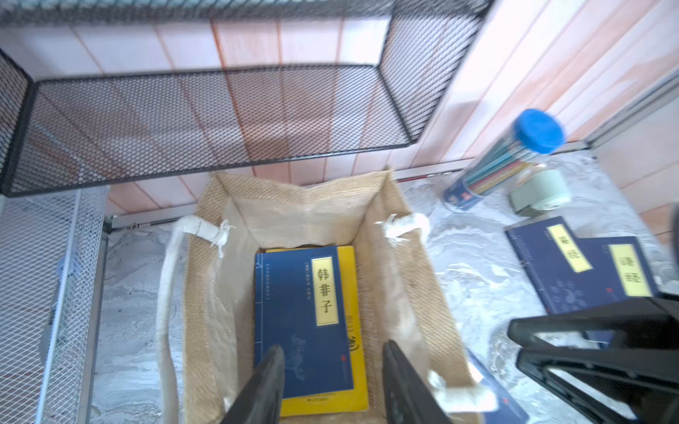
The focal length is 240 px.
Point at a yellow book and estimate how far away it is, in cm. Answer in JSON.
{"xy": [350, 401], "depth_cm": 30.8}
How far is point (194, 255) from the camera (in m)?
0.19
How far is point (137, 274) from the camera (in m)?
0.39
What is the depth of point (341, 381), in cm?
31.4
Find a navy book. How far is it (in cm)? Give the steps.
Pixel: (298, 280)
Opposite edges: (255, 328), (344, 317)
Size in the image = √((344 - 255)² + (328 - 317)²) = 90 px
Actual size ≈ 12.7 cm
Depth = focal length · actual size / size in the image = 240 · 12.7 / 90 = 33.9 cm
